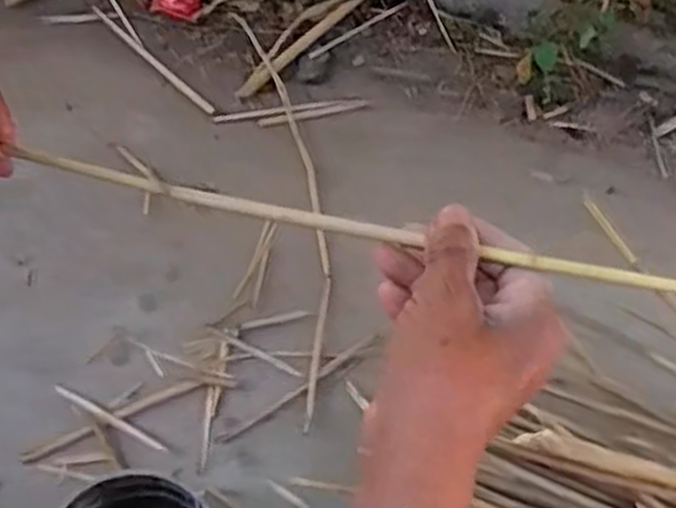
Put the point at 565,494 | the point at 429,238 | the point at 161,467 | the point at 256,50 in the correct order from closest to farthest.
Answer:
the point at 429,238, the point at 565,494, the point at 161,467, the point at 256,50

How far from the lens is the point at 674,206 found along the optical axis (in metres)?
1.038

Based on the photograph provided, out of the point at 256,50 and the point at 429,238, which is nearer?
the point at 429,238

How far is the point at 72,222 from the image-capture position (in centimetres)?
100.1

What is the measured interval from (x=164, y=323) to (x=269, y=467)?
7.90 inches

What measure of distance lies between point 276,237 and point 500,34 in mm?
394

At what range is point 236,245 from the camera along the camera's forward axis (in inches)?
38.29

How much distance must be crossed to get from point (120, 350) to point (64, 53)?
41.5cm

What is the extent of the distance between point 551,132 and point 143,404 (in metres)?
0.588

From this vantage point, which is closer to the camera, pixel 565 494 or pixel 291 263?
pixel 565 494

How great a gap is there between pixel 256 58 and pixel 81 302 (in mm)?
373

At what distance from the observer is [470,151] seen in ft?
3.578

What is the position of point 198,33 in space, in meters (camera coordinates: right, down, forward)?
(-0.177, -0.279, 1.121)

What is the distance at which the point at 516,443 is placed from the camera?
758mm

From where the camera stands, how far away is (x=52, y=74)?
1.095m

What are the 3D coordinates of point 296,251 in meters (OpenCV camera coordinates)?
(-0.050, -0.004, 1.071)

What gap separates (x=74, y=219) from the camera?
1.002 meters

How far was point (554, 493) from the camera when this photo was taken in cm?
80.5

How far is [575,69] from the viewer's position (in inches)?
42.96

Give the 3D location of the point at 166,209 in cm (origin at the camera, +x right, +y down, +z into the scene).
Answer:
(-19.5, -5.0, 100.9)

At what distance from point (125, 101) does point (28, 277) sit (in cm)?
25.4

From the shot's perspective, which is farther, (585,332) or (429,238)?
(585,332)

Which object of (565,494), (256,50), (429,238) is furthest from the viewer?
(256,50)
